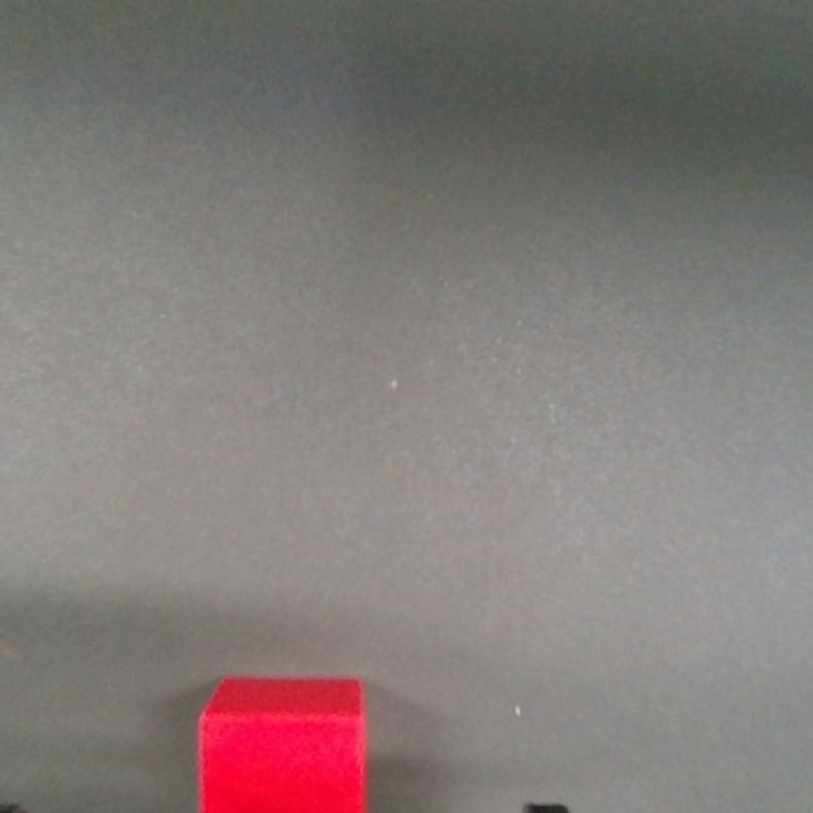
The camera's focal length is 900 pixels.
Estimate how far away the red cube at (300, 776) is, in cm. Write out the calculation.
Physical span ≈ 3.6 cm
Opposite edges: (197, 776), (366, 776)
Span in pixels = 366 - 197 = 169 px
Distance = focal length · physical span / span in pixels = 900 · 3.6 / 169 = 19.2 cm
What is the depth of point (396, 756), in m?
0.23
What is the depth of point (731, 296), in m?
0.23
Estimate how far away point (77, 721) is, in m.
0.23
